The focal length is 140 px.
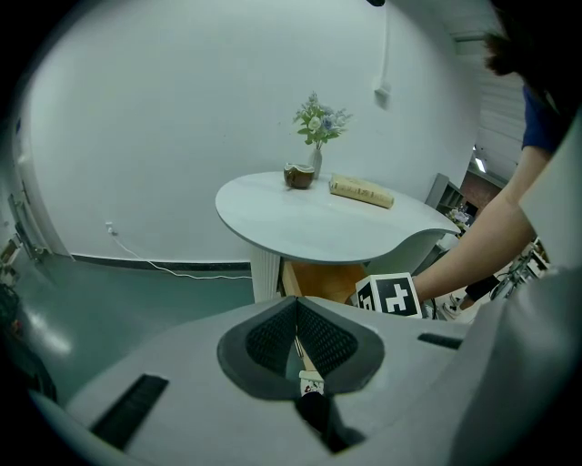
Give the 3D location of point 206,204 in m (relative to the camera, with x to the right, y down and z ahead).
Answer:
(-0.478, -0.151, 0.686)

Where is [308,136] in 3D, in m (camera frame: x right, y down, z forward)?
(0.056, -0.337, 0.426)

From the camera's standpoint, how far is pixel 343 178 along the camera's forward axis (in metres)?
0.466

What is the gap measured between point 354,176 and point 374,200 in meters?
0.445

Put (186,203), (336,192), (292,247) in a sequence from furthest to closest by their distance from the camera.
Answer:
1. (186,203)
2. (336,192)
3. (292,247)

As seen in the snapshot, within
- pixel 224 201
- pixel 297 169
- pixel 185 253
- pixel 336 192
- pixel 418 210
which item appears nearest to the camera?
pixel 224 201

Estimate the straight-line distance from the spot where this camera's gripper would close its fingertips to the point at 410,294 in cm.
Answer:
15.1

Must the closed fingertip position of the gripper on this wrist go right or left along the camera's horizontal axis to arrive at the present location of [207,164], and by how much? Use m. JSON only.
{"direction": "left", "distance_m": 0.422}

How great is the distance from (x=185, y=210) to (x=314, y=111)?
0.803m

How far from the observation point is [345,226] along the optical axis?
0.906 feet

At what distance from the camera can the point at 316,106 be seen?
37.3 cm

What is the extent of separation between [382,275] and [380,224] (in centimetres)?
19.7

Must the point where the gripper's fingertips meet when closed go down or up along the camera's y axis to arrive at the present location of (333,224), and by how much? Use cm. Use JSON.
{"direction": "up", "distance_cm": 6.8}

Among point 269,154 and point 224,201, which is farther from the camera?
point 269,154

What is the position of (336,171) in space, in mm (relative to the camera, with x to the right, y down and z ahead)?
(250, -347, 739)

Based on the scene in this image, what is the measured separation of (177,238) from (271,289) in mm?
766

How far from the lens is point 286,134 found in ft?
1.890

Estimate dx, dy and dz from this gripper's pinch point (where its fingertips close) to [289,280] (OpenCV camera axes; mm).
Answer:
(-16, 67, 212)

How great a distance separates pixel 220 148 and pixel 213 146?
0.037 metres

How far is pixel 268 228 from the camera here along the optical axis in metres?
0.230

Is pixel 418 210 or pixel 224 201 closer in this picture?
pixel 224 201

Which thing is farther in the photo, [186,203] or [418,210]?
[186,203]

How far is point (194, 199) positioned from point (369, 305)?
2.809 ft

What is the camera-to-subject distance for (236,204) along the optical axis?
289mm

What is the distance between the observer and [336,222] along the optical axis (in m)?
0.283

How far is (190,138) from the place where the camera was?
1.565ft

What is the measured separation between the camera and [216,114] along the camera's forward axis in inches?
17.72
